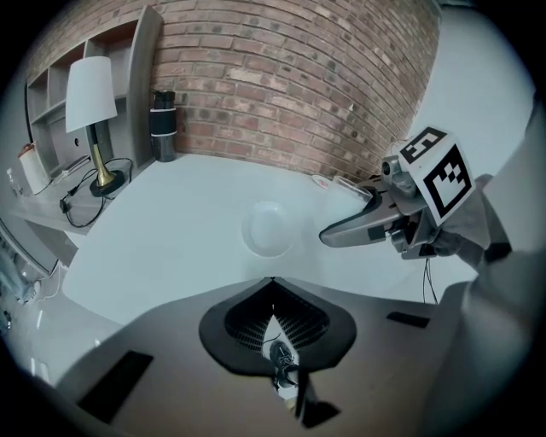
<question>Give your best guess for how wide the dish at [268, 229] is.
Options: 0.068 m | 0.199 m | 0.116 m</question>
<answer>0.116 m</answer>
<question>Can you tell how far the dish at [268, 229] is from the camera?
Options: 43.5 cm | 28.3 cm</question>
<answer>28.3 cm</answer>
